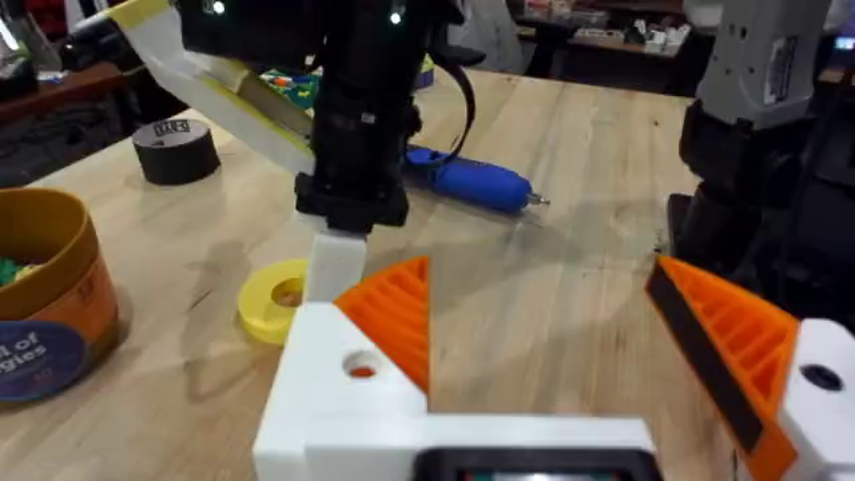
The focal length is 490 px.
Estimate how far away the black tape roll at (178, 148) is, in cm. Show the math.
True span: about 8.4 cm
Edge pixels: (140, 162), (212, 140)
Span in the image = sqrt((212 - 140)^2 + (162 - 140)^2) = 75 px
Distance = focal length * true span / span in the image = 490 * 8.4 / 75 = 54.9 cm
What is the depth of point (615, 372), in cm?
36.3
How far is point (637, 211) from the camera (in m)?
0.549
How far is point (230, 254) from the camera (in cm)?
46.9
